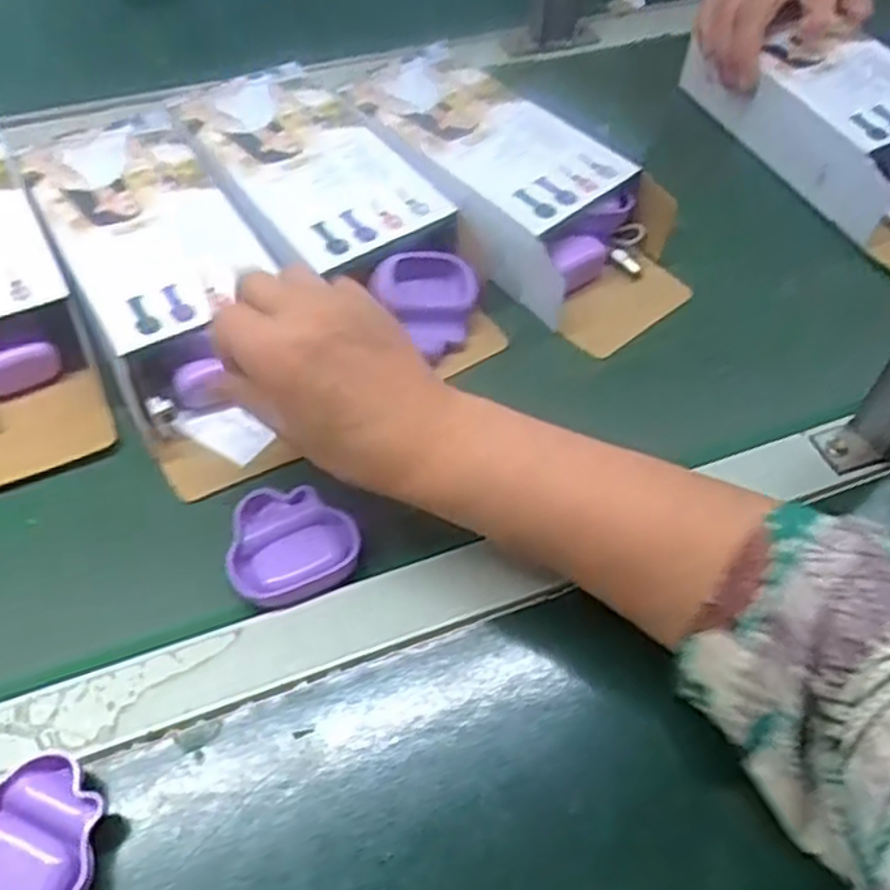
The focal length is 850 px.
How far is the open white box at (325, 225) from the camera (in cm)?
51.9
